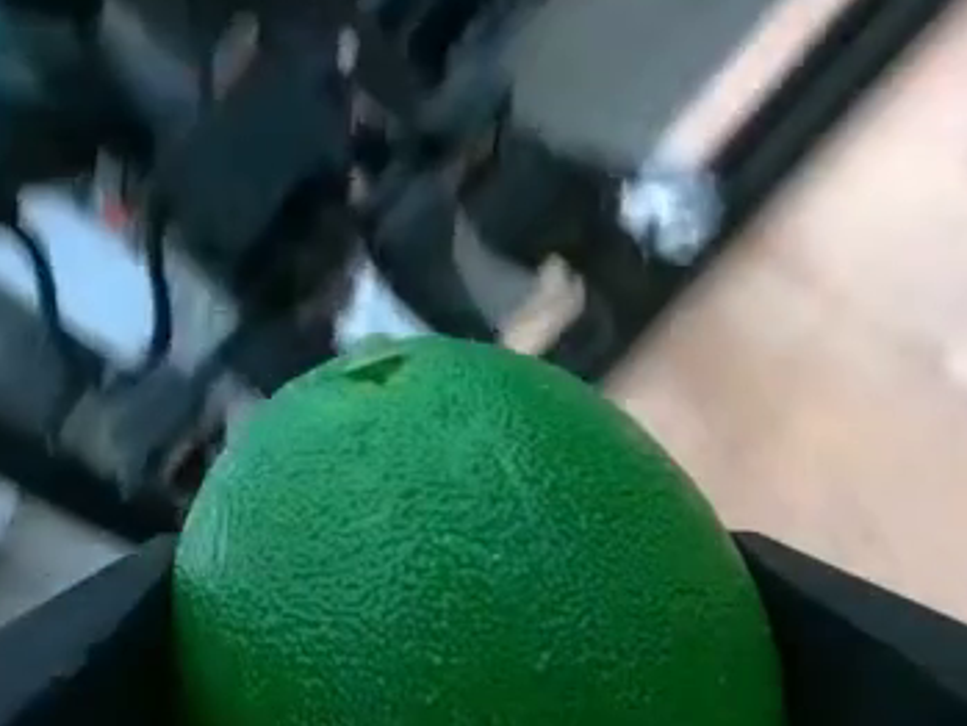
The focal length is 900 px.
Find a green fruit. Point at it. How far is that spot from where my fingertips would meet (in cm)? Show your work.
Where the fingertips would meet: at (451, 568), depth: about 10.9 cm
Green fruit: at (486, 719), depth: about 7.6 cm
Ahead = object depth - fingertip depth = 7.6 - 10.9 = -3.3 cm
Right of the fingertips: about 0.0 cm
Down from the fingertips: about 0.7 cm
Distance = sqrt(ahead^2 + right^2 + down^2) = sqrt((-3.3)^2 + 0.0^2 + 0.7^2) = 3.4 cm
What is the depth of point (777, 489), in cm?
47.2
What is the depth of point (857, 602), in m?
0.083
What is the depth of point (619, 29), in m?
3.146
